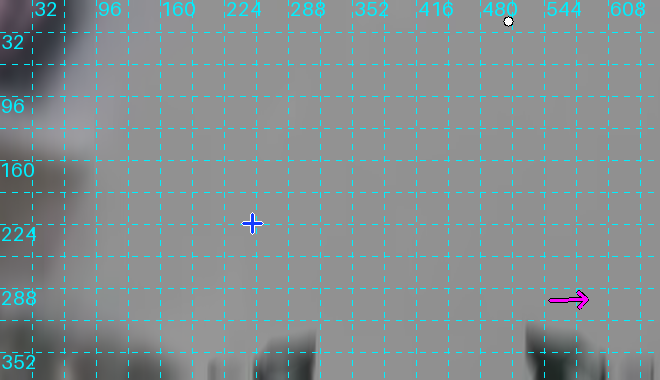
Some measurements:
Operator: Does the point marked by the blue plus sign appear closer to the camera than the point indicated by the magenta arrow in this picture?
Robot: Nope.
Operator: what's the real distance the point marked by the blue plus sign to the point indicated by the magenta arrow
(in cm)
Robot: Roughly 42.6 centimetres.
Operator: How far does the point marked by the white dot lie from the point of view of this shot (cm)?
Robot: Roughly 56.4 centimetres.
